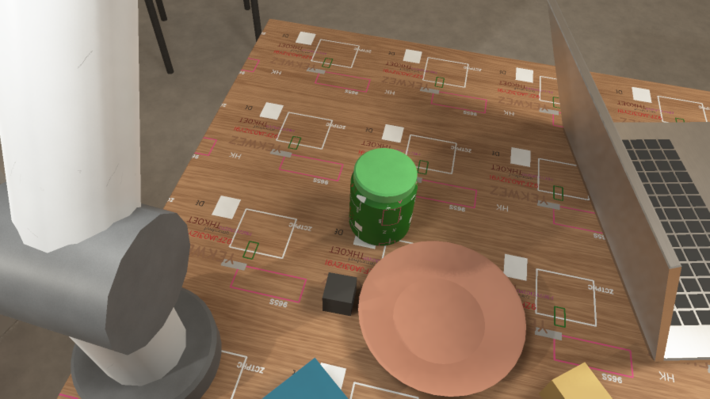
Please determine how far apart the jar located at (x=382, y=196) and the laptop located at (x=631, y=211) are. They're about 22.3cm apart.
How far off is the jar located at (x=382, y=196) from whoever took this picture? Roughly 53.2cm.
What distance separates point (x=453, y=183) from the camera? It's roughly 66.6cm from the lens.
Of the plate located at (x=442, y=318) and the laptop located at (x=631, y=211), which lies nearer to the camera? The laptop is the nearer one.
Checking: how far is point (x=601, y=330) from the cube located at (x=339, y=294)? Around 27.6cm.
